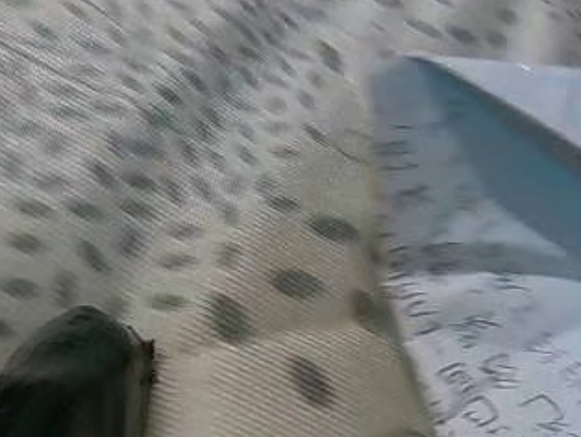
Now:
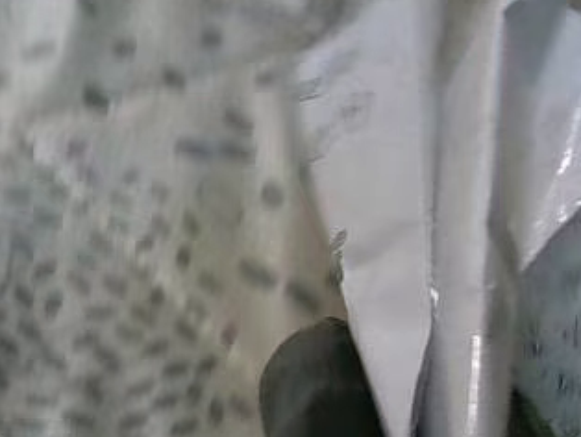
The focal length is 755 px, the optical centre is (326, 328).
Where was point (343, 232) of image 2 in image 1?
moved
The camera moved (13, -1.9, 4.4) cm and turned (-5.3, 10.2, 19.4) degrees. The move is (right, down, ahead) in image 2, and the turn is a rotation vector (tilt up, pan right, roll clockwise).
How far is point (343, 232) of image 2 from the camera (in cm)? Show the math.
Same point in image 1: it moved, so can't triangulate
Estimated depth ≈ 8.0 cm
